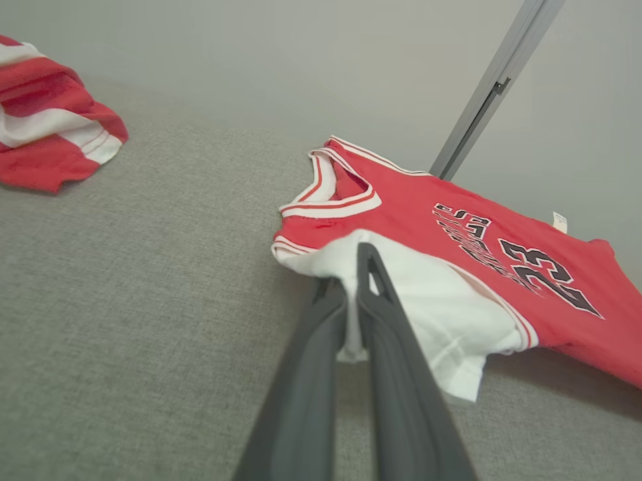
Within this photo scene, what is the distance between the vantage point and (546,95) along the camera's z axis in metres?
0.590

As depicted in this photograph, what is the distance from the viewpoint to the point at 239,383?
0.166m

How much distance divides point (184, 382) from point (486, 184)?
75.1cm

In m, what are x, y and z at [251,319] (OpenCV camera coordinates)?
(-0.038, 0.045, 0.191)

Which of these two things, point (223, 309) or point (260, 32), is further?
point (260, 32)

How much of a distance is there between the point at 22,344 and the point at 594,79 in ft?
2.800

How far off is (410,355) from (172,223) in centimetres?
20.4

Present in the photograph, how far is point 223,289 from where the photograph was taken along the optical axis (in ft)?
0.659

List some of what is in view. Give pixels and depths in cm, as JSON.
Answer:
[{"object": "jersey", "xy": [520, 267], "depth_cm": 28.4}, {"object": "garment", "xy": [20, 126], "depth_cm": 22.0}]

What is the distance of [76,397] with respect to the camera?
0.147m

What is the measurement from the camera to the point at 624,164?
0.639 metres

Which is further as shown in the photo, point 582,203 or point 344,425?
point 582,203

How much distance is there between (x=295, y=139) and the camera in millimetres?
409

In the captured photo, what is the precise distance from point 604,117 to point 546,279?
56.7cm

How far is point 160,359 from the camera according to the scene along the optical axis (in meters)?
0.165

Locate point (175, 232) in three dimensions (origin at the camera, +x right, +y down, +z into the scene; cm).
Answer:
(-9.4, -0.5, 22.4)

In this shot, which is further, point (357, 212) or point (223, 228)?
point (357, 212)

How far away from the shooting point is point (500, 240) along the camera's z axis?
0.313m
